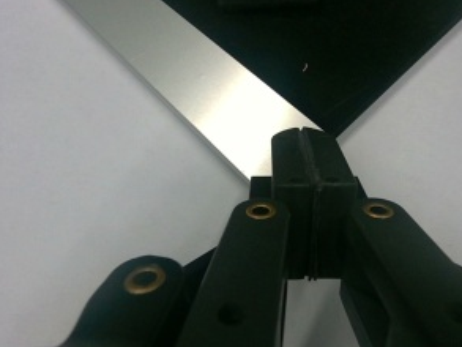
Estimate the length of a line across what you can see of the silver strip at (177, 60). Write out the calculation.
Physical size ~ 2.8 cm
Opposite edges: (153, 87), (202, 33)
Size in pixels = sqrt((202 - 153)**2 + (87 - 33)**2) = 73 px
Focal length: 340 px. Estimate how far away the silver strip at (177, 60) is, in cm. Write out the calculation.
Depth = focal length * physical size / size in pixels = 340 * 2.8 / 73 = 13.0 cm
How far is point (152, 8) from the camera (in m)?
0.14
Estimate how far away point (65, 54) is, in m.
0.14
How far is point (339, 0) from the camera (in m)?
0.13
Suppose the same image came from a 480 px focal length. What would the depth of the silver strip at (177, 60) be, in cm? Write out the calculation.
Depth = focal length * physical size / size in pixels = 480 * 2.8 / 73 = 18.4 cm
